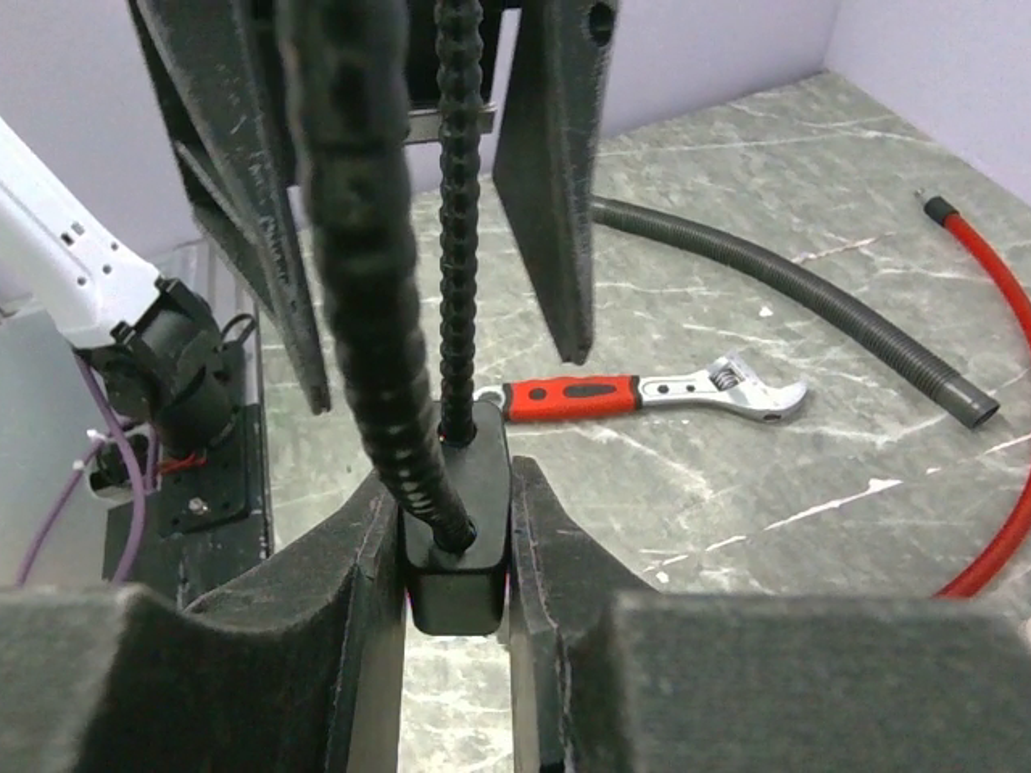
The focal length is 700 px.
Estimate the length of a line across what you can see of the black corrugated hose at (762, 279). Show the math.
Actual size ≈ 35.9 cm
Opposite edges: (621, 201), (997, 409)
Apparent size = √((997 - 621)² + (409 - 201)²) = 430 px
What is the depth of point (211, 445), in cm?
57.4
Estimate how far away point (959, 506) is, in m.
0.453
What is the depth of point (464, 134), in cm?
9.3
